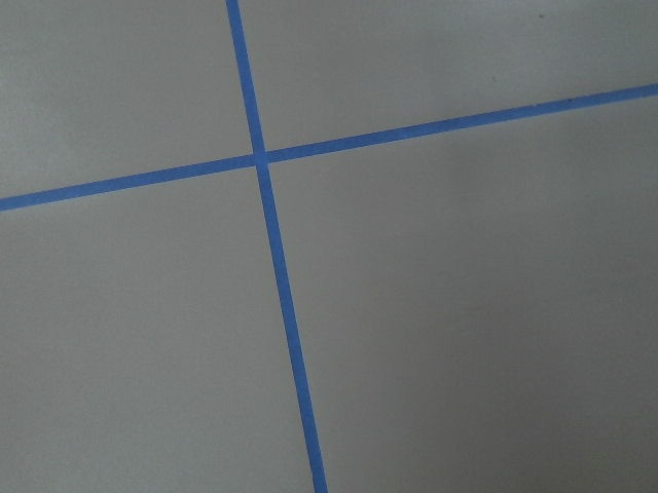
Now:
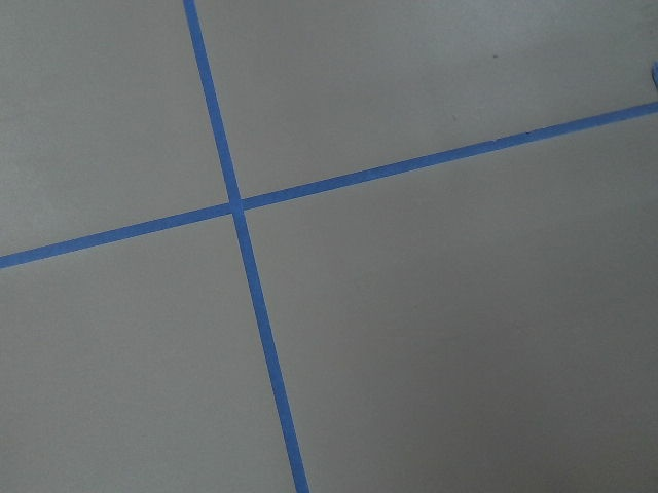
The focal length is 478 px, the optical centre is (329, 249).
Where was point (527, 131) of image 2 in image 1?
[570, 98]
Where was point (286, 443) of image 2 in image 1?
[300, 404]
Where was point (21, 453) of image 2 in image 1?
[27, 399]
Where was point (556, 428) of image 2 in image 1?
[577, 407]
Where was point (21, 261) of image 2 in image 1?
[33, 202]
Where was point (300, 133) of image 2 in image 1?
[331, 85]
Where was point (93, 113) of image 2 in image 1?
[114, 51]
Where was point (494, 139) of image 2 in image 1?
[534, 103]
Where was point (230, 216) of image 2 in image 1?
[254, 168]
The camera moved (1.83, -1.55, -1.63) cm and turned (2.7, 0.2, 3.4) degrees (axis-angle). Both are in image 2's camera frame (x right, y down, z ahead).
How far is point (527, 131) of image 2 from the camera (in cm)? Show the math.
Match in image 1: (570, 98)
Lens distortion: small
Corrected for the turn = (570, 98) rotated by (-2.7, -0.2, -3.4) degrees = (556, 109)
Shift in x = 556 - 527 = 29 px
Pixels from centre = 556 - 329 = 227 px
Depth = (focal length · move right - pixels from centre · move ahead) / shift = (478 · 1.83 - 227 · (-1.63)) / 29 = (874.74 - (-370.01)) / 29 = 1244.75 / 29 = 42.9 cm
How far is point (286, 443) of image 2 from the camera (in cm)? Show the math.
Match in image 1: (300, 404)
Lens distortion: small
Corrected for the turn = (300, 404) rotated by (-2.7, -0.2, -3.4) degrees = (308, 431)
Shift in x = 308 - 286 = 22 px
Pixels from centre = 308 - 329 = -21 px
Depth = (focal length · move right - pixels from centre · move ahead) / shift = (478 · 1.83 - (-21) · (-1.63)) / 22 = (874.74 - 34.23) / 22 = 840.51 / 22 = 38.2 cm
